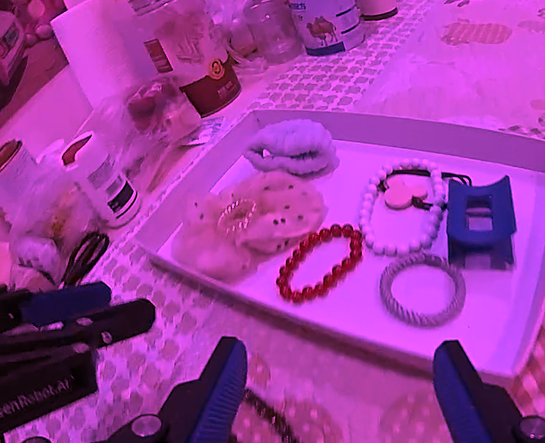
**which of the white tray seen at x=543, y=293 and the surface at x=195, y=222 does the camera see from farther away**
the surface at x=195, y=222

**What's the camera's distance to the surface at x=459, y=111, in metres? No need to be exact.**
about 0.39 meters

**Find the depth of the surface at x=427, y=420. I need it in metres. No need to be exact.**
about 0.20 meters

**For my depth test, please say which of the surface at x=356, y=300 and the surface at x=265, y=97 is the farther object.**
the surface at x=265, y=97

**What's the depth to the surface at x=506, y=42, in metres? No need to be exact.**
about 0.47 meters

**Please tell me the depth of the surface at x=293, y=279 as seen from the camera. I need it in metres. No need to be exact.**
about 0.31 meters

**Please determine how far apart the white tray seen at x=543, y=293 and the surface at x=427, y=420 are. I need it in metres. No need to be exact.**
about 0.10 meters

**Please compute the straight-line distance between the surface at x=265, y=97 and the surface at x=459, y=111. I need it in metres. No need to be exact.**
about 0.27 meters

